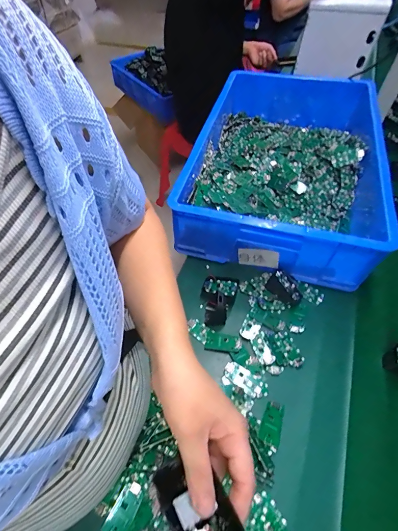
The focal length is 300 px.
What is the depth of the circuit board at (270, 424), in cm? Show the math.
Edge pixels: (275, 403), (268, 449)
Actual size ≈ 7.3 cm
Apparent size = √((275 - 268)² + (449 - 403)²) = 47 px
Distance from the camera = focal length × actual size / apparent size = 300 × 7.3 / 47 = 46.6 cm
